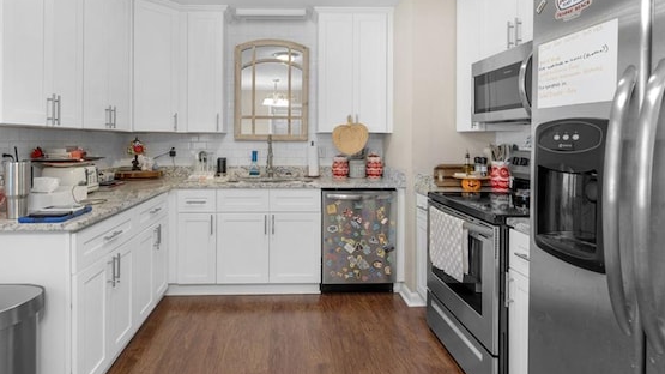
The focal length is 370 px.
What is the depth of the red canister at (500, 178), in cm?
245.1
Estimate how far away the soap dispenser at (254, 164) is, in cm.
371.9
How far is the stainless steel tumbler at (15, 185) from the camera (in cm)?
171.8
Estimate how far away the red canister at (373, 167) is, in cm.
351.4
